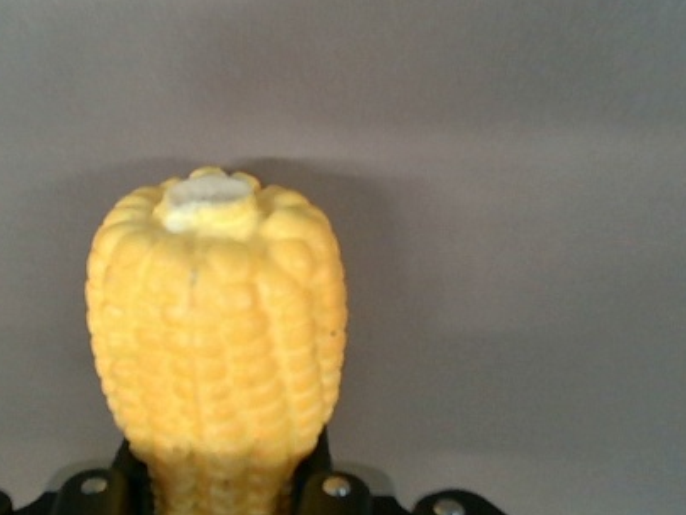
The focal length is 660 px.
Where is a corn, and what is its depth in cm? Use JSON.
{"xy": [215, 288], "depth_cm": 10.4}
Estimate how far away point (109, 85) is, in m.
0.150
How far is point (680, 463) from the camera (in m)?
0.170
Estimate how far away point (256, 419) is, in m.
0.112
